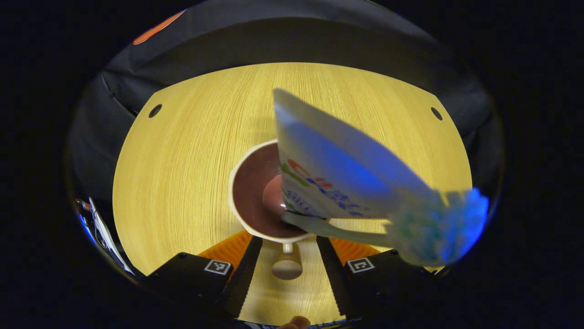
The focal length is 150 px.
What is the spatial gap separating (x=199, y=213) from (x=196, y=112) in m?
0.281

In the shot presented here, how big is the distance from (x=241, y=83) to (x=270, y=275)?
497 millimetres

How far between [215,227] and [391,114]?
47.2 cm

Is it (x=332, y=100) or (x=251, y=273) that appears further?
(x=332, y=100)

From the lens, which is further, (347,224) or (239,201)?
(347,224)

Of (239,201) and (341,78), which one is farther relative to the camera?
(341,78)

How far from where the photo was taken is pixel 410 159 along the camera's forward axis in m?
0.237

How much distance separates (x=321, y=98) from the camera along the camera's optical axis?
0.291 meters

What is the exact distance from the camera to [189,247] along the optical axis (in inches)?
7.78

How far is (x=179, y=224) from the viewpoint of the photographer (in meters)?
0.212

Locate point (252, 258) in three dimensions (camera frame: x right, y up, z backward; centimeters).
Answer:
(-2.9, -7.9, -9.1)

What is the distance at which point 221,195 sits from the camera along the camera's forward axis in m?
0.229

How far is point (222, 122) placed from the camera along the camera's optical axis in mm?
279

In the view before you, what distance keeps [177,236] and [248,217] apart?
9.15 inches

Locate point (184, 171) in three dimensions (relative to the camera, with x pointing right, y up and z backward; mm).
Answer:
(-220, -7, -246)

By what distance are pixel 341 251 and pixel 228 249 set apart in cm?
8.7

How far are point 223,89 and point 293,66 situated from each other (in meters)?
0.216

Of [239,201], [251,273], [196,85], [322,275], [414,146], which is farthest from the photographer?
[196,85]

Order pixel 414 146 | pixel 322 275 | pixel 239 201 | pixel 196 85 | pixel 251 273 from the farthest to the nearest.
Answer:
pixel 196 85 > pixel 414 146 > pixel 322 275 > pixel 239 201 > pixel 251 273

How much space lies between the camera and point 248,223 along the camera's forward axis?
0.121m

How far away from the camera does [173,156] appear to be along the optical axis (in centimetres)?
25.9

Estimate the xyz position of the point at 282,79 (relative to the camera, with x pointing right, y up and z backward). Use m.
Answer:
(-0.020, 0.265, -0.319)

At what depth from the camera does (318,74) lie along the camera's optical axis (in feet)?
1.064
